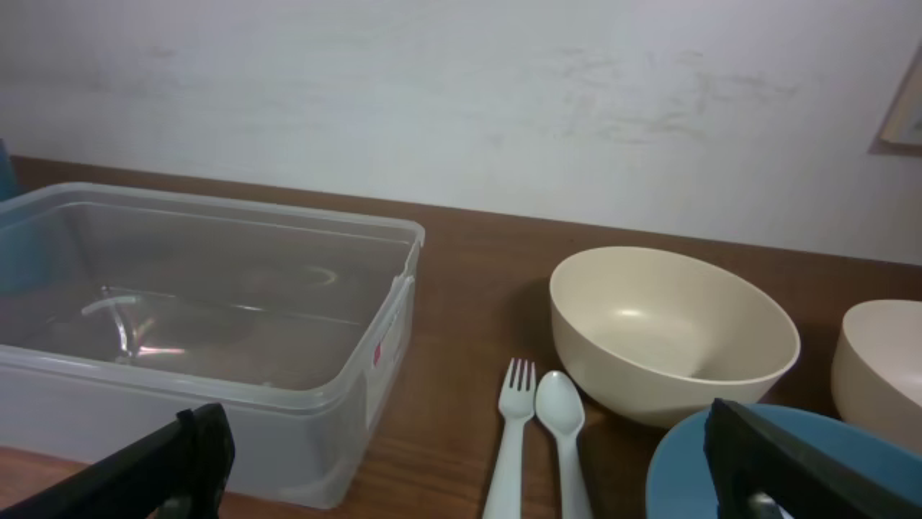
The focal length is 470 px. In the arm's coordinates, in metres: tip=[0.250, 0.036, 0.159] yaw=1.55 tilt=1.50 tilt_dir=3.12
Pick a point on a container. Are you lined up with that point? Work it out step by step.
Container: pixel (206, 300)
Spot straight below the gripper: below the image
Offset right in the image ≈ -0.220 m
Offset up in the image ≈ 0.280 m
Image right, in the arm's axes = (cos(yaw), sin(yaw)) = (cos(1.55), sin(1.55)) = (0.021, 1.000)
Image up, in the arm's axes = (-sin(yaw), cos(yaw)) = (-1.000, 0.021)
Move = offset right · image right + offset up · image up = -0.220 · (0.021, 1.000) + 0.280 · (-1.000, 0.021) = (-0.285, -0.214) m
Target = tip + move = (0.250, 0.036) + (-0.285, -0.214) = (-0.035, -0.178) m
Length of the move = √((-0.285)² + (-0.214)²) = 0.356 m
Lined up (within 0.02 m)? 0.356 ≥ 0.02, so no
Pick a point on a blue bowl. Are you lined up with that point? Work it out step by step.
Blue bowl: pixel (680, 488)
Spot straight below the gripper: below the image
Offset right in the image ≈ 0.114 m
Offset up in the image ≈ 0.079 m
Image right, in the arm's axes = (cos(yaw), sin(yaw)) = (cos(1.55), sin(1.55)) = (0.021, 1.000)
Image up, in the arm's axes = (-sin(yaw), cos(yaw)) = (-1.000, 0.021)
Move = offset right · image right + offset up · image up = 0.114 · (0.021, 1.000) + 0.079 · (-1.000, 0.021) = (-0.077, 0.116) m
Target = tip + move = (0.250, 0.036) + (-0.077, 0.116) = (0.173, 0.152) m
Length of the move = √((-0.077)² + 0.116²) = 0.139 m
Lined up (within 0.02 m)? 0.139 ≥ 0.02, so no
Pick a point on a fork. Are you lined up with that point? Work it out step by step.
Fork: pixel (516, 395)
Spot straight below the gripper: below the image
Offset right in the image ≈ 0.048 m
Offset up in the image ≈ 0.176 m
Image right, in the arm's axes = (cos(yaw), sin(yaw)) = (cos(1.55), sin(1.55)) = (0.021, 1.000)
Image up, in the arm's axes = (-sin(yaw), cos(yaw)) = (-1.000, 0.021)
Move = offset right · image right + offset up · image up = 0.048 · (0.021, 1.000) + 0.176 · (-1.000, 0.021) = (-0.175, 0.052) m
Target = tip + move = (0.250, 0.036) + (-0.175, 0.052) = (0.075, 0.088) m
Length of the move = √((-0.175)² + 0.052²) = 0.183 m
Lined up (within 0.02 m)? 0.183 ≥ 0.02, so no
